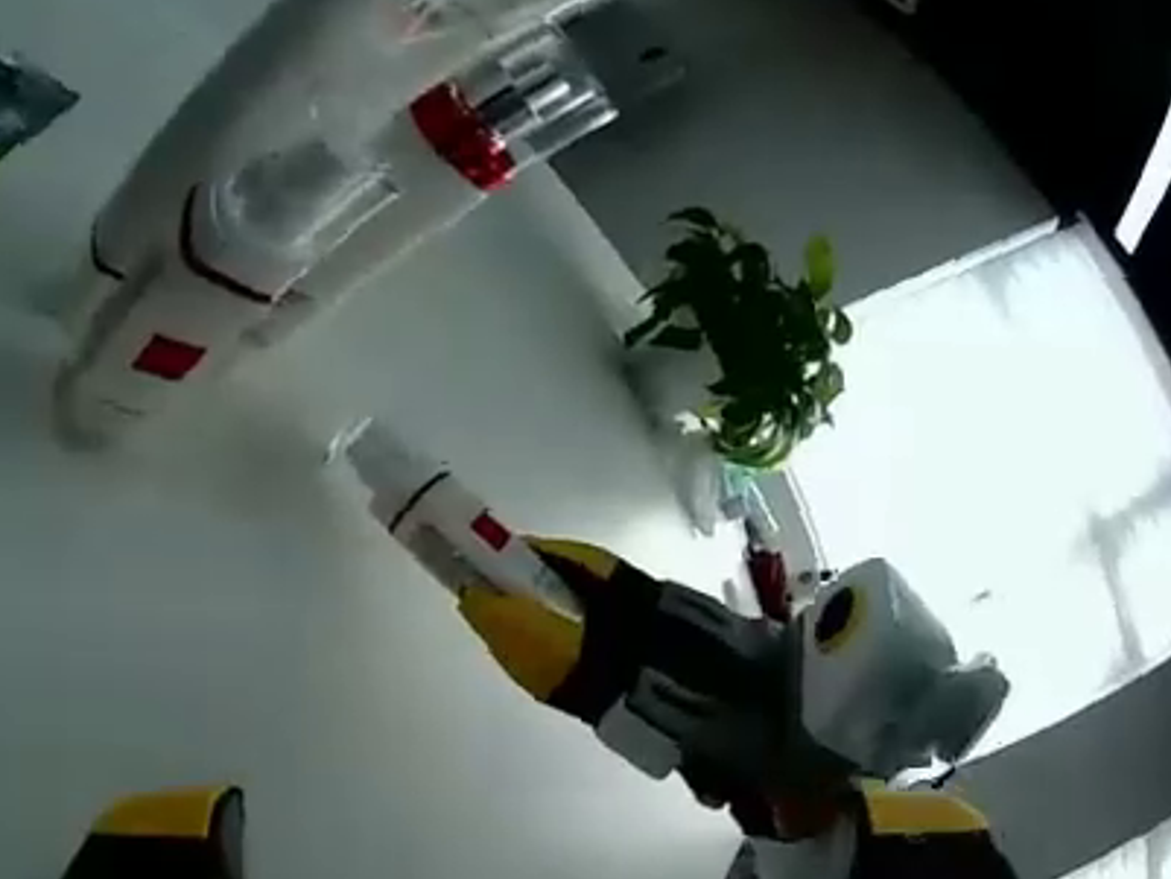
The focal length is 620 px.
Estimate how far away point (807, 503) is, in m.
2.179
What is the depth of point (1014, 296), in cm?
184.8
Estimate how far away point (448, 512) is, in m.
0.229
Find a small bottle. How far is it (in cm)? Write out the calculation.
Location: (427, 509)
Edge pixels: (421, 565), (484, 499)
Span in the image = sqrt((484 - 421)^2 + (565 - 499)^2) = 91 px
True span ≈ 3.5 cm
Depth = focal length * true span / span in the image = 620 * 3.5 / 91 = 23.8 cm
